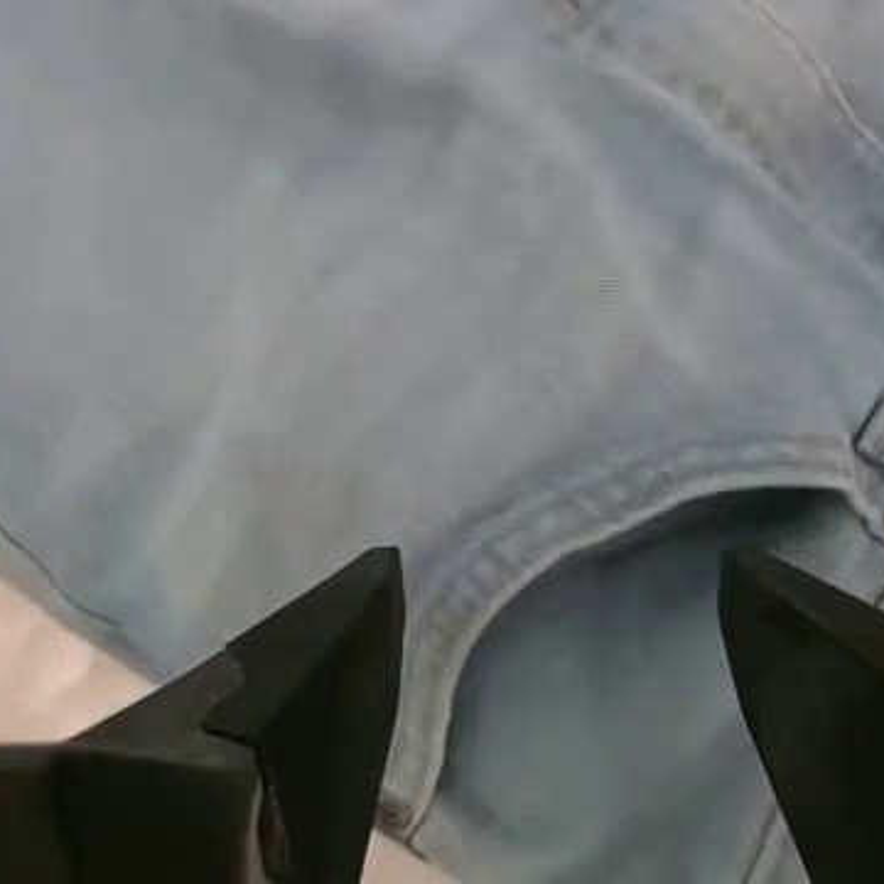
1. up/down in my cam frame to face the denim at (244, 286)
For pointing at the denim, the required shift in the wrist image is up.
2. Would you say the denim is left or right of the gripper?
Relative to my fingers, the denim is on my left.
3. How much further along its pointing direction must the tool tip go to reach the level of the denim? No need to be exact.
Moving straight along its axis, the tool tip reaches the level of the denim after 10 centimeters.
